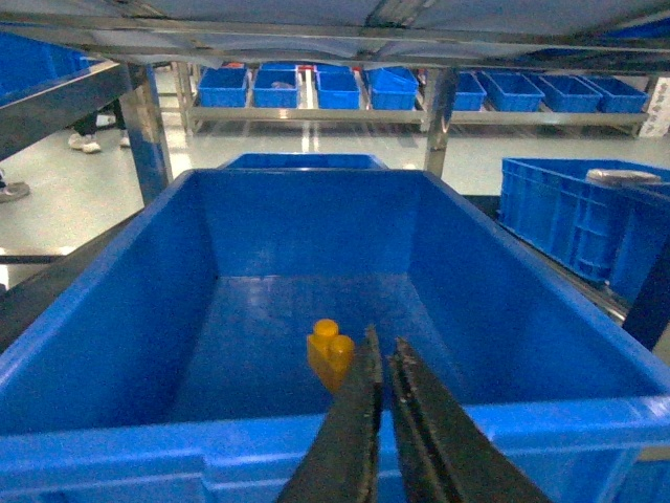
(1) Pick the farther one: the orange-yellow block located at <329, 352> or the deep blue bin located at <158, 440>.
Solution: orange-yellow block
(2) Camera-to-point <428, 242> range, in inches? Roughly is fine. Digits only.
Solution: 24
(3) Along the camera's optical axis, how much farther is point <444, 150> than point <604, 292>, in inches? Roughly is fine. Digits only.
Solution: 8
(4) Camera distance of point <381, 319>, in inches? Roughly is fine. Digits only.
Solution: 23
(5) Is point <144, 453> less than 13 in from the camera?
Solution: Yep.
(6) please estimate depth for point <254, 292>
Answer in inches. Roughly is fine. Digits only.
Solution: 25
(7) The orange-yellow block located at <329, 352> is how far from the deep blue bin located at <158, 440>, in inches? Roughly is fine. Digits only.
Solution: 11
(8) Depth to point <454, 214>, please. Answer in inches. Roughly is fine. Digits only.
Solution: 20
